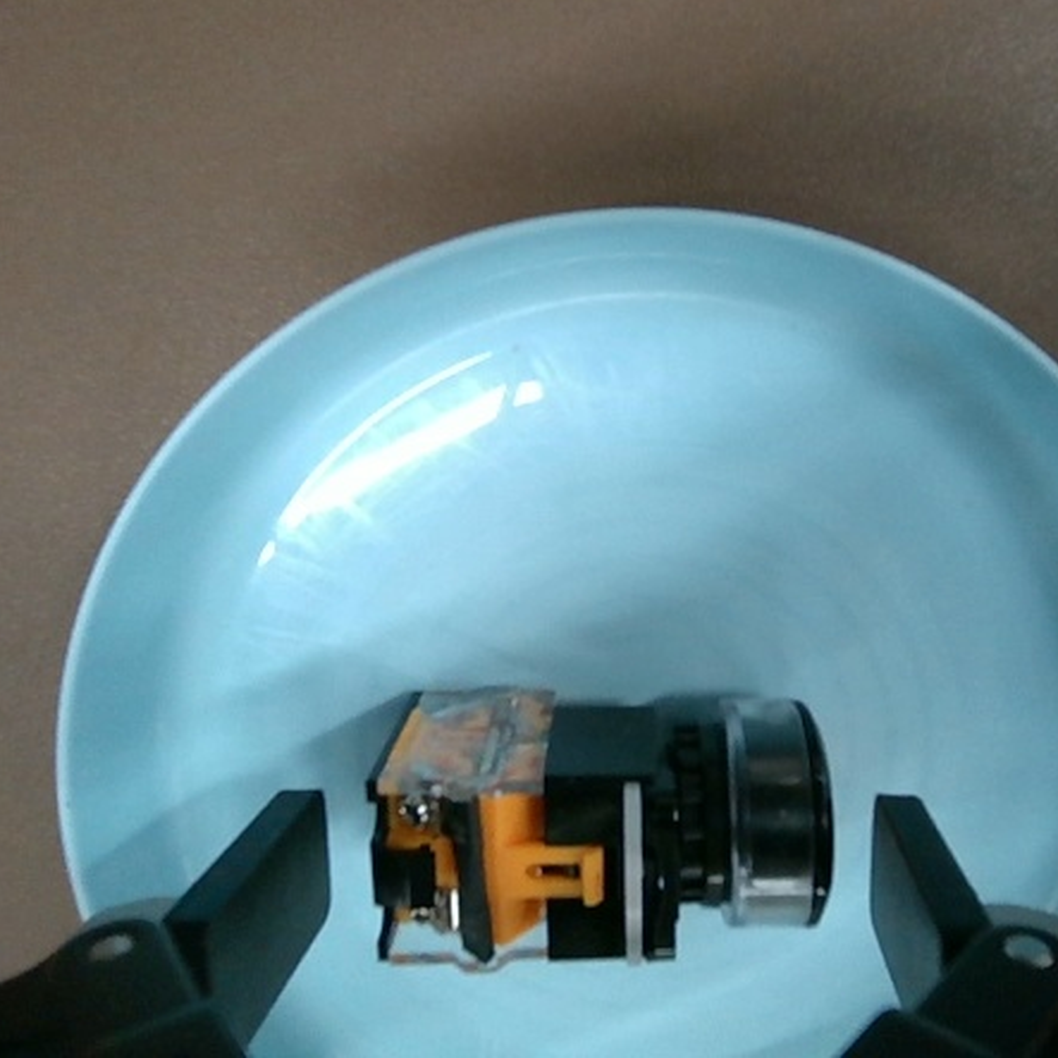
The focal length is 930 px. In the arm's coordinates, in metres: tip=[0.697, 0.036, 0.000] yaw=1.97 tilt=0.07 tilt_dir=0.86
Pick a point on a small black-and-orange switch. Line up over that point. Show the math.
Small black-and-orange switch: at (603, 832)
Going straight down, the gripper lands at: (599, 845)
Offset right in the picture: about 0.003 m
Offset up in the picture: about 0.019 m
Picture right, in the arm's axes = (cos(yaw), sin(yaw)) = (cos(1.97), sin(1.97)) = (-0.389, 0.921)
Picture up, in the arm's axes = (-sin(yaw), cos(yaw)) = (-0.921, -0.389)
Move = offset right * picture right + offset up * picture up = 0.003 * (-0.389, 0.921) + 0.019 * (-0.921, -0.389) = (-0.019, -0.005) m
Goal = tip + move = (0.697, 0.036) + (-0.019, -0.005) = (0.678, 0.031) m
Length of the move = sqrt((-0.019)^2 + (-0.005)^2) = 0.01965 m
Lined up already (within 0.02 m)? 0.01965 < 0.02, so yes
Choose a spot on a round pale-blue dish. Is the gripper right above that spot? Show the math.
Round pale-blue dish: at (674, 366)
Going straight down, the gripper lands at: (599, 845)
Offset right in the picture: about 0.015 m
Offset up in the picture: about 0.084 m
Picture right, in the arm's axes = (cos(yaw), sin(yaw)) = (cos(1.97), sin(1.97)) = (-0.389, 0.921)
Picture up, in the arm's axes = (-sin(yaw), cos(yaw)) = (-0.921, -0.389)
Move = offset right * picture right + offset up * picture up = 0.015 * (-0.389, 0.921) + 0.084 * (-0.921, -0.389) = (-0.083, -0.019) m
Goal = tip + move = (0.697, 0.036) + (-0.083, -0.019) = (0.614, 0.017) m
Length of the move = sqrt((-0.083)^2 + (-0.019)^2) = 0.085 m
Lined up (within 0.02 m)? 0.085 >= 0.02, so no
